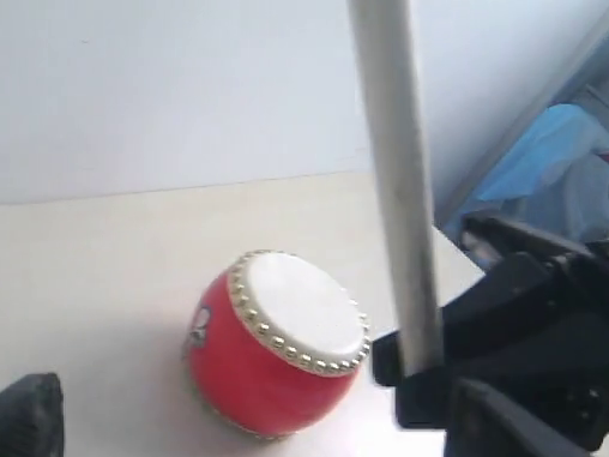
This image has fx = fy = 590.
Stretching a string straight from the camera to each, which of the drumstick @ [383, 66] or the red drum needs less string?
the drumstick

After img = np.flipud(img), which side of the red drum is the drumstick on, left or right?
right

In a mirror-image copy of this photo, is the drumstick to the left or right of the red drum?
left

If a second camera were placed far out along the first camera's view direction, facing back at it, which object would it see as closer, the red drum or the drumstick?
the red drum

